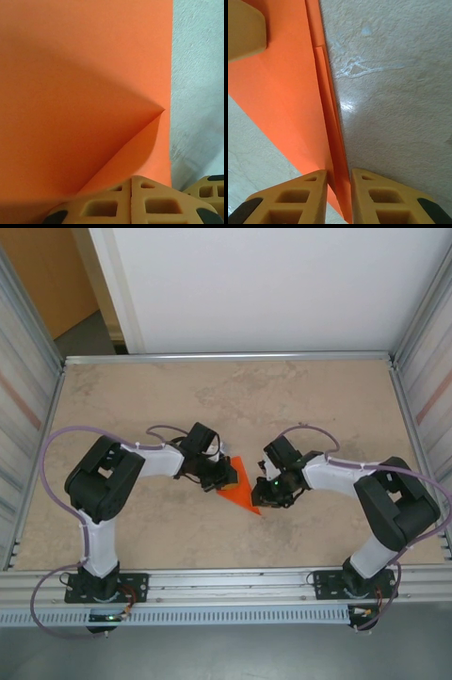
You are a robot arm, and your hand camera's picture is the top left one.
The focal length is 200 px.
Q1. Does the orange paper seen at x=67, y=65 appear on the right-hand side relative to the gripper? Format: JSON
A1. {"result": false}

